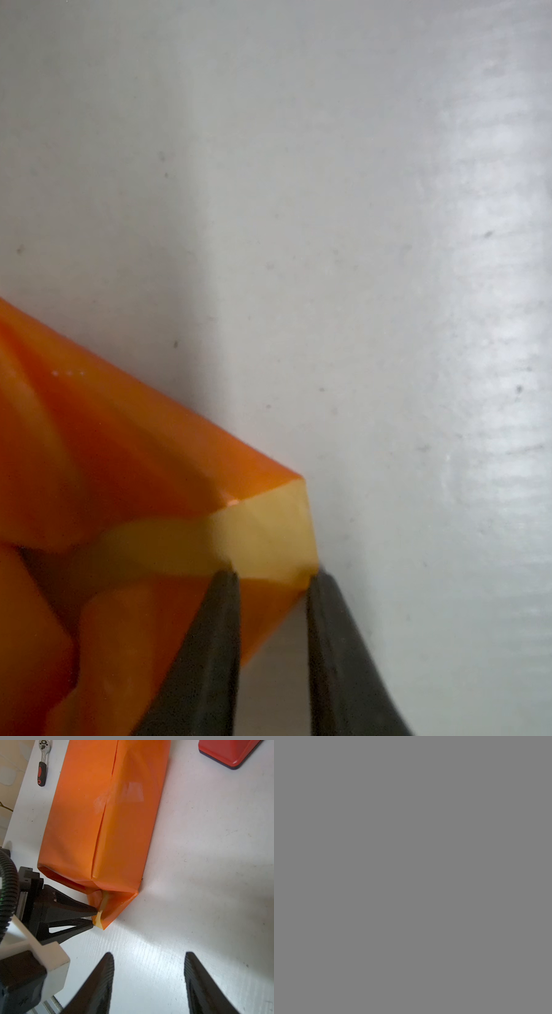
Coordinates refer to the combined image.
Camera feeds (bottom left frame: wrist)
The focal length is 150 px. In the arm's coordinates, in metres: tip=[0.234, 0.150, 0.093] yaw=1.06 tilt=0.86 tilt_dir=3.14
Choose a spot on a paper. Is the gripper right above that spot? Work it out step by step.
Paper: at (101, 916)
Where the gripper would land: (185, 941)
Gap right in the image ≈ -0.122 m
Gap up in the image ≈ 0.025 m
Image right, in the arm's axes = (cos(yaw), sin(yaw)) = (cos(1.06), sin(1.06)) = (0.489, 0.872)
Image up, in the arm's axes = (-sin(yaw), cos(yaw)) = (-0.872, 0.489)
Move = gap right × image right + gap up × image up = -0.122 × (0.489, 0.872) + 0.025 × (-0.872, 0.489) = (-0.081, -0.094) m
Target = tip + move = (0.234, 0.150) + (-0.081, -0.094) = (0.153, 0.056) m
Length of the move = √((-0.081)² + (-0.094)²) = 0.124 m
Lined up (within 0.02 m)? 0.124 ≥ 0.02, so no
